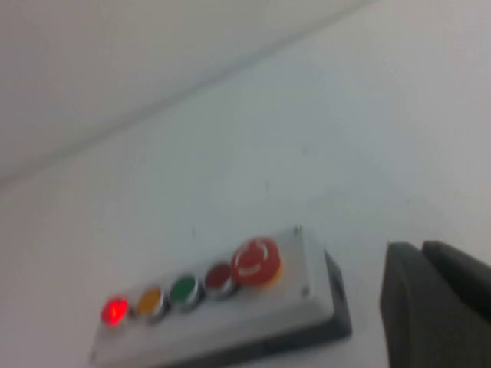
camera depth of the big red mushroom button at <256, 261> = 0.324 m.
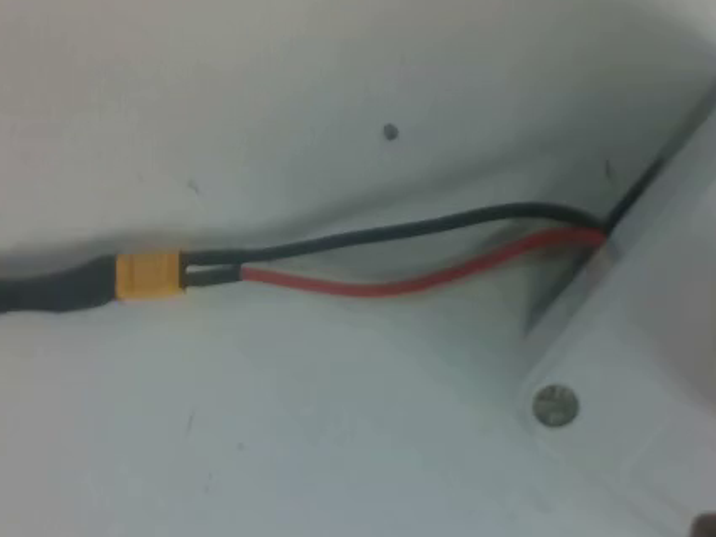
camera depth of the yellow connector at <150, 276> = 0.235 m.
